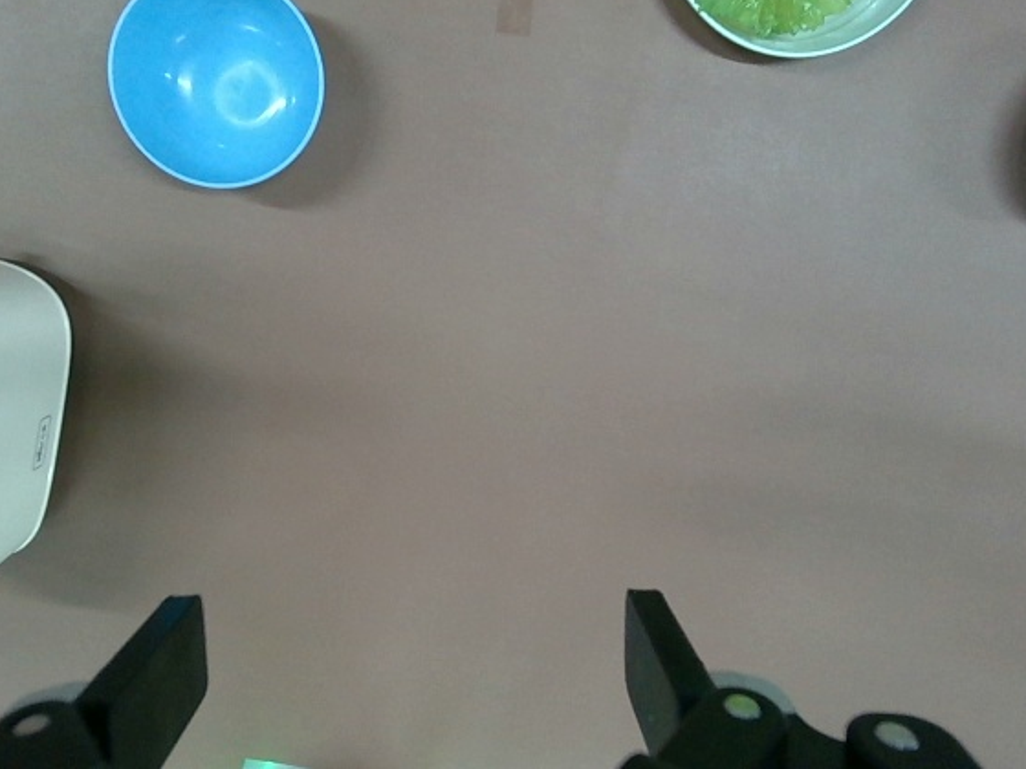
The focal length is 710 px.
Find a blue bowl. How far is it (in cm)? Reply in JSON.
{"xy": [215, 64], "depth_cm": 48.5}
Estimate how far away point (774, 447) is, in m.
0.563
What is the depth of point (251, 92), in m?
0.489
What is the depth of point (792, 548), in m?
0.581
